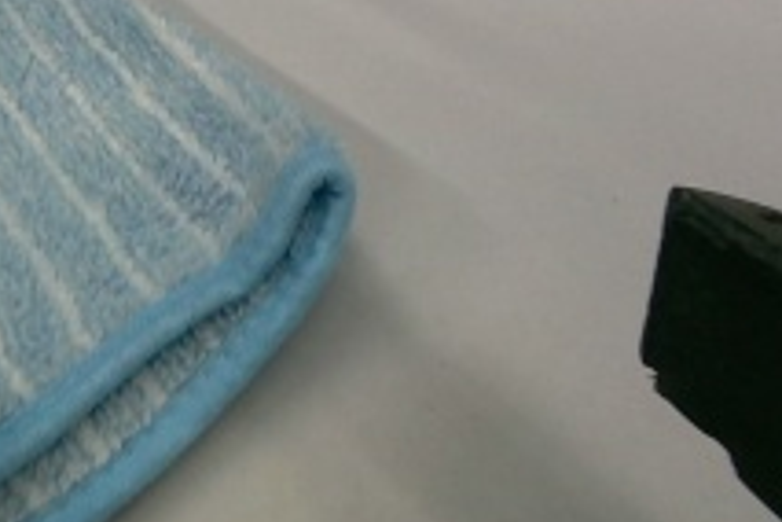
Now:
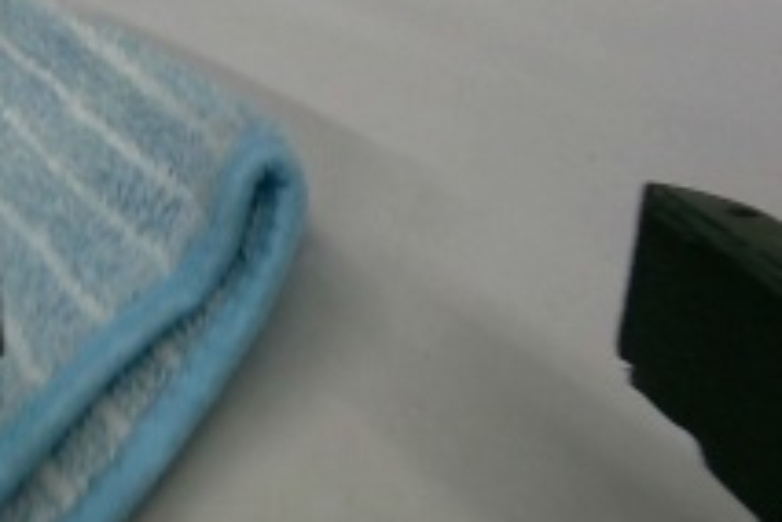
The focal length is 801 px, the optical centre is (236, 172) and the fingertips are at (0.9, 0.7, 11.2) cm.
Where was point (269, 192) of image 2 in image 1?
[322, 200]
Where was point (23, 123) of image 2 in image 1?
[87, 101]
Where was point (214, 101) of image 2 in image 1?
[278, 107]
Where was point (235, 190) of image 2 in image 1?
[292, 194]
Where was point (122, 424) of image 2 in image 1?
[159, 394]
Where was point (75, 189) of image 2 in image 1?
[134, 171]
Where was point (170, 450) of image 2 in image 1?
[201, 423]
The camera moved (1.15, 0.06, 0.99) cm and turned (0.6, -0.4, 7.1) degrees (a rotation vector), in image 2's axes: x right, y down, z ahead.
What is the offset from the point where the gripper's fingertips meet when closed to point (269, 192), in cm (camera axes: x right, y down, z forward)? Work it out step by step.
In image 1: (322, 200)
Lens distortion: small
Without the rotation = (322, 200) rotated by (-0.6, 0.4, -7.1) degrees = (331, 197)
Shift in x = 331 - 269 = 62 px
Pixels from centre = 331 - 236 = 95 px
Depth = (focal length · move right - pixels from centre · move ahead) / shift = (801 · 1.15 - 95 · 0.99) / 62 = (921.15 - 94.05) / 62 = 827.1 / 62 = 13.3 cm
Right of the camera = (x - centre x) · depth / focal length = (269 - 236) · 13.3 / 801 = 0.5 cm
Down from the camera = (y - centre y) · depth / focal length = (192 - 172) · 13.3 / 801 = 0.3 cm
From the fingertips = (right, down, depth) - fingertips = (0.5, 0.3, 13.3) - (0.9, 0.7, 11.2) = (-0.4, -0.4, 2.1) cm
Would the fingertips close on that exact spot? no
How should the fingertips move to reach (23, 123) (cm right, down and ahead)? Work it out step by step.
In image 1: (87, 101)
Lens distortion: small
Without the rotation = (87, 101) rotated by (-0.6, 0.4, -7.1) degrees = (86, 128)
Shift in x = 86 - 23 = 63 px
Pixels from centre = 86 - 236 = -150 px
Depth = (focal length · move right - pixels from centre · move ahead) / shift = (801 · 1.15 - (-150) · 0.99) / 63 = (921.15 - (-148.5)) / 63 = 1069.65 / 63 = 17.0 cm
Right of the camera = (x - centre x) · depth / focal length = (23 - 236) · 17.0 / 801 = -4.5 cm
Down from the camera = (y - centre y) · depth / focal length = (123 - 172) · 17.0 / 801 = -1.0 cm
From the fingertips = (right, down, depth) - fingertips = (-4.5, -1.0, 17.0) - (0.9, 0.7, 11.2) = (-5.4, -1.7, 5.8) cm
Would the fingertips close on that exact spot? no
